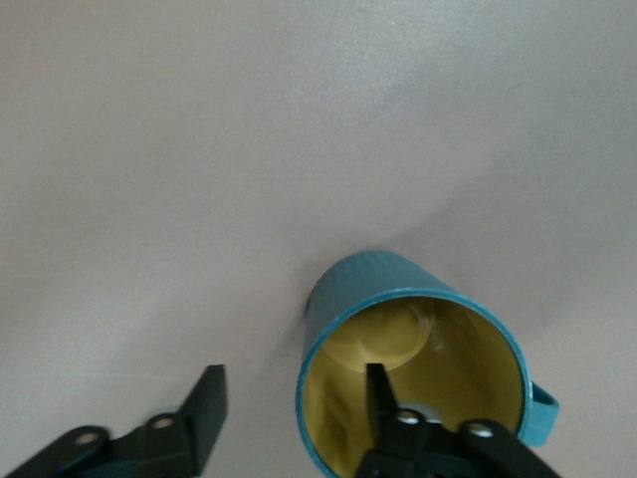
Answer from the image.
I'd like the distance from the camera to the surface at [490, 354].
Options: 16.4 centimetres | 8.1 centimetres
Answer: 16.4 centimetres
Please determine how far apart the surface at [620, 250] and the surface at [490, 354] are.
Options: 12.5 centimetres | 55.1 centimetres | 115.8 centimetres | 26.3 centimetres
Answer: 12.5 centimetres
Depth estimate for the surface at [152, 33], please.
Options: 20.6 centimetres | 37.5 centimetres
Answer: 20.6 centimetres
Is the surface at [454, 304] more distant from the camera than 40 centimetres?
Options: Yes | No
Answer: No
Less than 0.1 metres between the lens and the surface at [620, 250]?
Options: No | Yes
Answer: No
